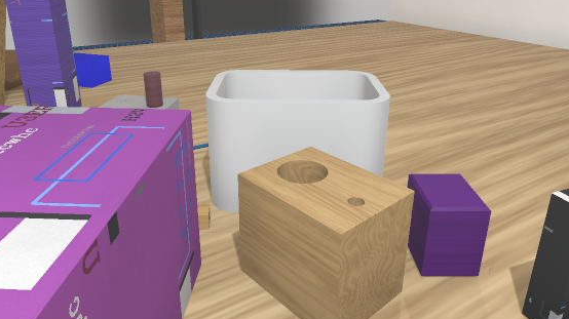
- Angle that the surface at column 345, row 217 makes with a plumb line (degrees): 90
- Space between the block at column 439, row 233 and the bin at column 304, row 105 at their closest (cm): 2.9
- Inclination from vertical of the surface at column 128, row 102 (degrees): 89
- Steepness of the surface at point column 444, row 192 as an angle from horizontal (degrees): 0
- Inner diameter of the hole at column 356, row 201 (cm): 0.7
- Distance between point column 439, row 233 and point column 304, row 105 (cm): 10.1
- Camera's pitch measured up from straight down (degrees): 64
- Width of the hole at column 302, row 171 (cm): 2.5
